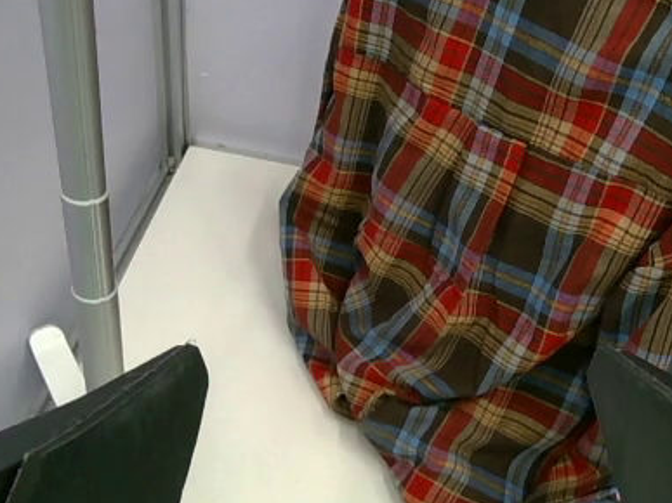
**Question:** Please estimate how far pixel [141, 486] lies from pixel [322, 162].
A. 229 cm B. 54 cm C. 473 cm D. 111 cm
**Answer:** B

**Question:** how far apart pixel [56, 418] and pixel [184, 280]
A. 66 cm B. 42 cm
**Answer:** A

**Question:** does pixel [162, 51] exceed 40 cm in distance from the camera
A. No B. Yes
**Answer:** B

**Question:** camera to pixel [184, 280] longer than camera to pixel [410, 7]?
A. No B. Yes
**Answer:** B

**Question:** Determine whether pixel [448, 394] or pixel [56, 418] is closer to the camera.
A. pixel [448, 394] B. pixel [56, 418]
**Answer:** B

